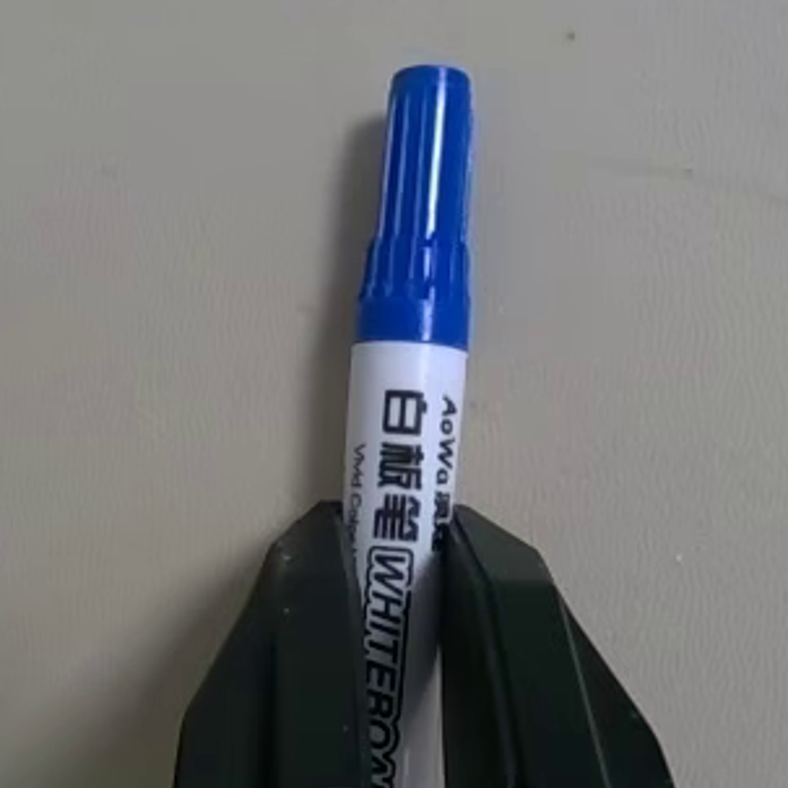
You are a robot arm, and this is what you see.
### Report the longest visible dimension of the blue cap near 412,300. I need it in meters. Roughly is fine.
At full length, the blue cap near 412,300 measures close to 0.03 m.

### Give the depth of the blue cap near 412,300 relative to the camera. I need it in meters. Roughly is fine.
The blue cap near 412,300 lies at roughly 0.11 m from the camera.

